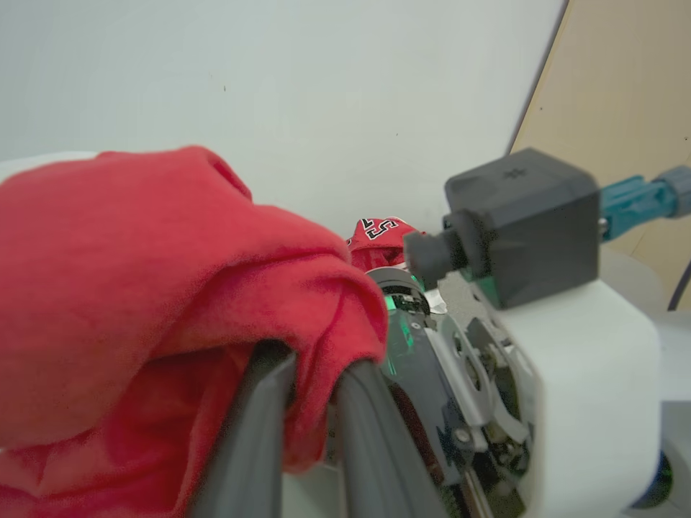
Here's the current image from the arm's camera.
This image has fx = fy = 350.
Input: Figure out the depth difference between the point at x=196, y=92 and the closer point at x=16, y=49
Output: 19.3 cm behind.
Input: Estimate the distance that separates the point at x=196, y=92 and the point at x=16, y=49.
Output: Approximately 24.7 cm.
Input: How much extra depth does the point at x=334, y=179 have over the point at x=255, y=162?
Output: The point at x=334, y=179 is farther by 19.4 cm.
Input: What's nearer the camera in this picture, the point at x=132, y=73 or the point at x=456, y=75?
Output: The point at x=132, y=73 is closer to the camera.
Input: Work out how far the point at x=64, y=142 is from the camera's viewpoint.
Output: It's about 45.2 cm away.
